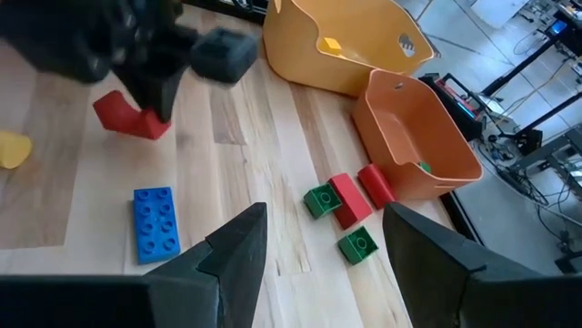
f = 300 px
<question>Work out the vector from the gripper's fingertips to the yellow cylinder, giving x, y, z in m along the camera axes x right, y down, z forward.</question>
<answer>(-0.236, -0.037, 0.124)</answer>
